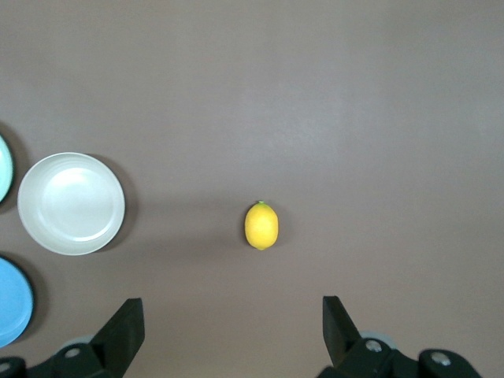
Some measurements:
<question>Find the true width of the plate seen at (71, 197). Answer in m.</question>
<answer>Approx. 0.20 m.</answer>
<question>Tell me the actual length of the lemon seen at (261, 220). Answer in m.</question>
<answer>Approx. 0.09 m.</answer>
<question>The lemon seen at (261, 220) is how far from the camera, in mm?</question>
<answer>Approx. 554 mm.</answer>
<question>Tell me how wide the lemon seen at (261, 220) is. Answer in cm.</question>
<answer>Approx. 6 cm.</answer>
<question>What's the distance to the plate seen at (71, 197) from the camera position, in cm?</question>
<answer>Approx. 59 cm.</answer>
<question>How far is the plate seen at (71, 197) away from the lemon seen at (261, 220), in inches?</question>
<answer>Approx. 15 in.</answer>
